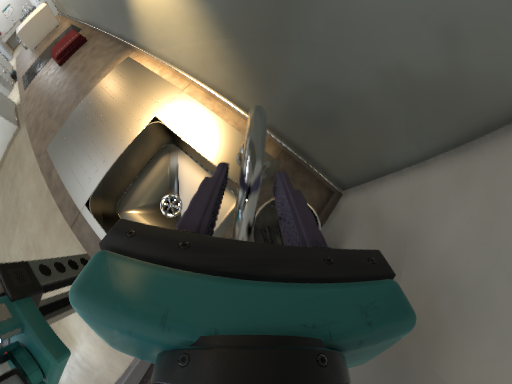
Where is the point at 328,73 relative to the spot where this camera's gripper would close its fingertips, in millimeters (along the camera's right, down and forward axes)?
(113, -162, 36)

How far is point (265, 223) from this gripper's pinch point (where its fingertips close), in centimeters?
28.6

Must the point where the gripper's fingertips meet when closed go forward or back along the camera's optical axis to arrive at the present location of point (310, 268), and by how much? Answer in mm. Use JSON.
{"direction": "back", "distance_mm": 138}

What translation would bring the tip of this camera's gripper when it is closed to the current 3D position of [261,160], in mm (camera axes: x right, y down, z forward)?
(10, -15, -15)

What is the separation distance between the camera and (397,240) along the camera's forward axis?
0.653ft

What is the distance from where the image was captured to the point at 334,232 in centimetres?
38.5

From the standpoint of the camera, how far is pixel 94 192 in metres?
0.44

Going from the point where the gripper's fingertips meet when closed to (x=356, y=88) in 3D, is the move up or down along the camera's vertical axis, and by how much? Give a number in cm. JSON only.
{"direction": "up", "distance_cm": 13.5}

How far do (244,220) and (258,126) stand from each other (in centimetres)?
10.0

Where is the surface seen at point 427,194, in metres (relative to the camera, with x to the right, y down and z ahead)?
(0.227, 0.003, 0.190)

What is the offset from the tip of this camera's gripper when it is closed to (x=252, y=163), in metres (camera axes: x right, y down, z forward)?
(0.001, -0.012, -0.019)

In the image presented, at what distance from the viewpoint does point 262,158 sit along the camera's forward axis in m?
0.19

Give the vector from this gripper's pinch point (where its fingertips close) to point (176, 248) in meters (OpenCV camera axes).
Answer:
(-0.025, 0.037, -0.140)

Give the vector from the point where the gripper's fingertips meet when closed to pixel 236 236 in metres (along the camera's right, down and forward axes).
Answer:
(-0.018, 0.067, 0.014)

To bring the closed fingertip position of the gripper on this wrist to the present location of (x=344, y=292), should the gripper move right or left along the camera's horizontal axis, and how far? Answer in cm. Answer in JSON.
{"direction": "right", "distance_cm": 3.6}

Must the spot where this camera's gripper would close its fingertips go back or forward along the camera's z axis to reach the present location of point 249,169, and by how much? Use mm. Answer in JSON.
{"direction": "back", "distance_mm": 19}

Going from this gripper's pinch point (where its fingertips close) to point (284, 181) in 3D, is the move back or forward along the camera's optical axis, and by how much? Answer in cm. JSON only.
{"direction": "back", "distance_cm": 3.0}

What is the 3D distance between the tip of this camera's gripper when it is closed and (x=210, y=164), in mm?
332
